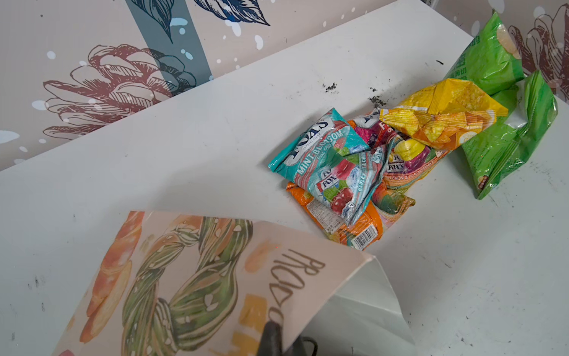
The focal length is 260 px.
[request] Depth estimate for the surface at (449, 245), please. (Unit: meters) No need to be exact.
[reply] 0.36 m.
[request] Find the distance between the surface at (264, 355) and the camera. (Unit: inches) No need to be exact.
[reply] 3 in.
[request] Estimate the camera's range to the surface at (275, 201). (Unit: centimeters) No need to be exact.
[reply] 39 cm.
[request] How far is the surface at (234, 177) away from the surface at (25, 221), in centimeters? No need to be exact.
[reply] 32 cm.
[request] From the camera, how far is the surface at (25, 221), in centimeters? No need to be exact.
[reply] 38 cm.
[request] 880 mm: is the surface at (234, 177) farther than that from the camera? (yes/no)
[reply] No.
